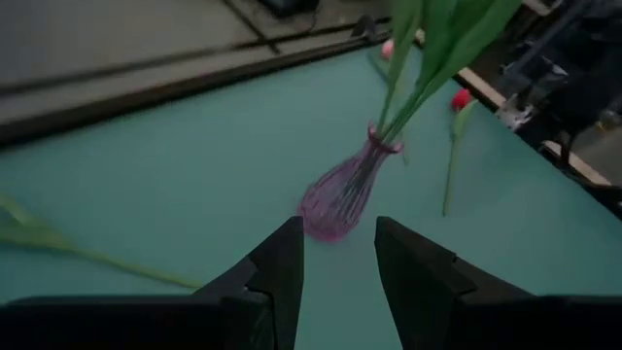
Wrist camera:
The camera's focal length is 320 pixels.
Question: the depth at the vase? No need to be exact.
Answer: 0.32 metres.

